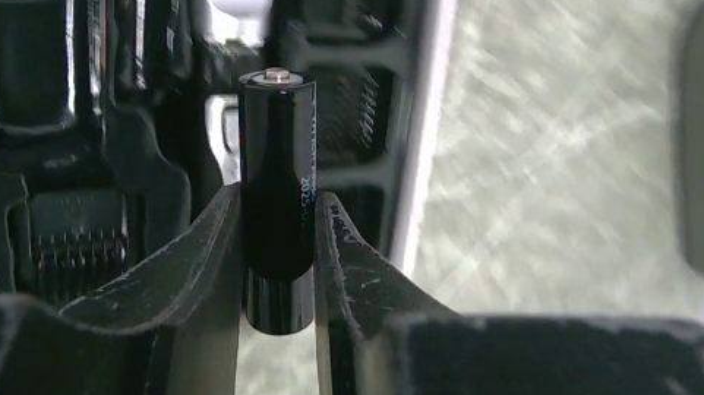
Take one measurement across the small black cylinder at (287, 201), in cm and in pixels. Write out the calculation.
Real span ≈ 1.7 cm
Edge pixels: (242, 201), (315, 201)
Apparent span = 315 - 242 = 73 px
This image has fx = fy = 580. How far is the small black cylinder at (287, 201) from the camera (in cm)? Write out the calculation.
Distance from the camera = focal length * real span / apparent span = 580 * 1.7 / 73 = 13.5 cm
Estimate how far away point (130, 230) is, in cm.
24.5
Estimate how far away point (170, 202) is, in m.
0.245
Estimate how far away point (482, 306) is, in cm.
45.5
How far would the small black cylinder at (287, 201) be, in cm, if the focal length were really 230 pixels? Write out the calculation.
Distance from the camera = focal length * real span / apparent span = 230 * 1.7 / 73 = 5.4 cm
